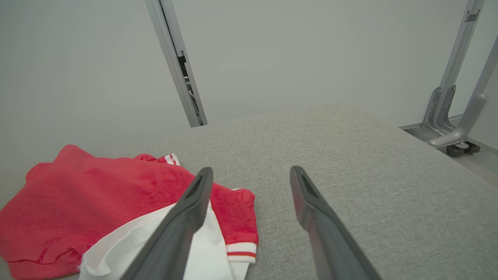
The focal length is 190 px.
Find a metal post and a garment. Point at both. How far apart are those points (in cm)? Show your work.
Metal post: at (176, 62), depth: about 61.6 cm
Garment: at (97, 195), depth: about 20.1 cm
Offset across the image: about 31.7 cm
Depth offset = 61.6 - 20.1 = 41.5 cm
Straight-line distance = sqrt(offset across the image^2 + depth offset^2) = sqrt(31.7^2 + 41.5^2) = 52.2 cm
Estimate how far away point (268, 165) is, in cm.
26.5
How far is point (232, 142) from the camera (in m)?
0.338
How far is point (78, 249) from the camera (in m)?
0.174
